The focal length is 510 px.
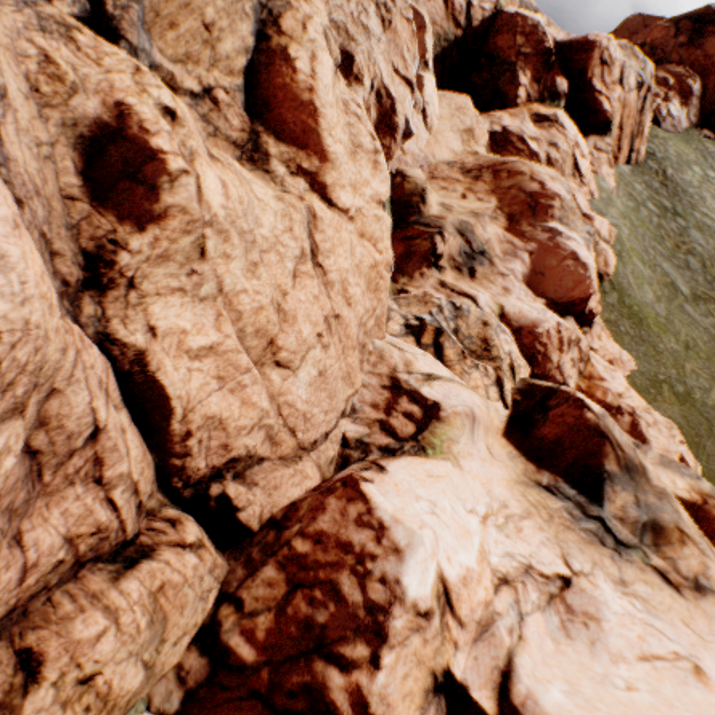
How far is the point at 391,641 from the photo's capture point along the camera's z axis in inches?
214

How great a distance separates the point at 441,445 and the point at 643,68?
3073 centimetres

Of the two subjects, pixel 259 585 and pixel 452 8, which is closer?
pixel 259 585

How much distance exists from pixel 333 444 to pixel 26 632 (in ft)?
15.3

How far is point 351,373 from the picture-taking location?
30.4 feet

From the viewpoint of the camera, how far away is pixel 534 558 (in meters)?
7.77

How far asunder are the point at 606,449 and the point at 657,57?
1793 inches

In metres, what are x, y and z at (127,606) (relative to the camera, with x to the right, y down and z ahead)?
(-2.29, 2.52, 5.44)

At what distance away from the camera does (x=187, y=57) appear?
717cm

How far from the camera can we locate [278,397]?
25.5ft

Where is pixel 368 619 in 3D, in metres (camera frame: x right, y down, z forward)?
(0.14, 2.83, 5.59)

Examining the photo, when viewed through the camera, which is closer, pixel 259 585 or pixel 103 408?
pixel 103 408

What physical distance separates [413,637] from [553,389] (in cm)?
759

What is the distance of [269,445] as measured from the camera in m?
7.59

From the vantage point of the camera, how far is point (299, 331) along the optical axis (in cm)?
793

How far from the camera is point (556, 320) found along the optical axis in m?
13.9

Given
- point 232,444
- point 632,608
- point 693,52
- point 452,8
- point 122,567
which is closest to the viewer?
point 122,567

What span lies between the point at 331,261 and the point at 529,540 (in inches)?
222

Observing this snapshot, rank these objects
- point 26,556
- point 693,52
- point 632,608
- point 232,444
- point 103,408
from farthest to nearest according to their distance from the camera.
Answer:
point 693,52 → point 632,608 → point 232,444 → point 103,408 → point 26,556

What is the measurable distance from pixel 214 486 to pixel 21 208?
3.78 m

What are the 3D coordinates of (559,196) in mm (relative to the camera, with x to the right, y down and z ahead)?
(6574, -5196, 16060)

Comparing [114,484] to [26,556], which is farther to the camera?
[114,484]

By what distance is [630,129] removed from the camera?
27755mm
